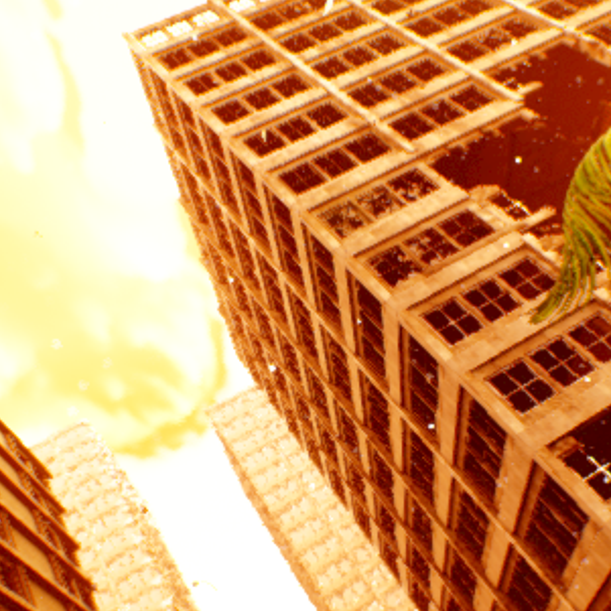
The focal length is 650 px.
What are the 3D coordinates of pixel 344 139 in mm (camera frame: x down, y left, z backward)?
(-6310, -1577, -26789)

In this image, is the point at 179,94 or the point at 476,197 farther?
the point at 179,94

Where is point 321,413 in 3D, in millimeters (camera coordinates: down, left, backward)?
(6117, -965, -35656)

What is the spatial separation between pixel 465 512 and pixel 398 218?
35.4 ft

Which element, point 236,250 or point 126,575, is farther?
point 126,575

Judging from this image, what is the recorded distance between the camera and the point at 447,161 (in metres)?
26.6

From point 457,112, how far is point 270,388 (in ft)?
85.9

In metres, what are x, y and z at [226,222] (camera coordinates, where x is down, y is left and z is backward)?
(-4.01, 3.97, -34.37)

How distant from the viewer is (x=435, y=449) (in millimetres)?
21825

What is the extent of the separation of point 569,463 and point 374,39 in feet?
71.3

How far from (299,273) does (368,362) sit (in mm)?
7088

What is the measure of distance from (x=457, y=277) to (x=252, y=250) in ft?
45.5

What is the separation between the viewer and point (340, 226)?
25495 millimetres

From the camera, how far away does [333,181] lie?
983 inches

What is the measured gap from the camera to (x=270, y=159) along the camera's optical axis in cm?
2631

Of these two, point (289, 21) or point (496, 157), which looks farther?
point (289, 21)

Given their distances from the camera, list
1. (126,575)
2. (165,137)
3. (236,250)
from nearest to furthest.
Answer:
(236,250), (165,137), (126,575)

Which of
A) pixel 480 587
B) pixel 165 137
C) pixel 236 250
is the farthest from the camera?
pixel 165 137

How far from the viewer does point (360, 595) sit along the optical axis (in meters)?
65.8

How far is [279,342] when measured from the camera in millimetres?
36467

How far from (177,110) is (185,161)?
3.87 meters

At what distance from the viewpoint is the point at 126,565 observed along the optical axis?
7210cm

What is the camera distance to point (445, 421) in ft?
65.9
